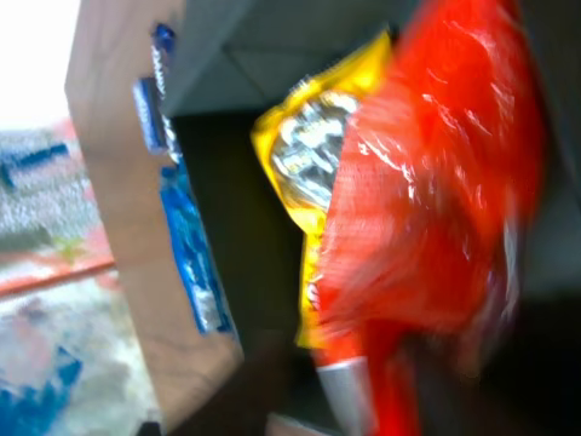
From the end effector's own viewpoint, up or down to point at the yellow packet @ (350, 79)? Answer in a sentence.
Move up in the image.

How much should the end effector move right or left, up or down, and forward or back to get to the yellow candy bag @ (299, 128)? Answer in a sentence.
You'd move 0.022 metres left, 0.025 metres up and 0.145 metres forward.

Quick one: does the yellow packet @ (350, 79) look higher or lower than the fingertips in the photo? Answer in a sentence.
In the photo, the yellow packet @ (350, 79) appears higher than the fingertips.

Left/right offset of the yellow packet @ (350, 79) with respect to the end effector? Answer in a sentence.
My estimate is 0.005 metres right.

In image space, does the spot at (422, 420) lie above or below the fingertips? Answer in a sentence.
The spot at (422, 420) appears below the fingertips in the 2D image.

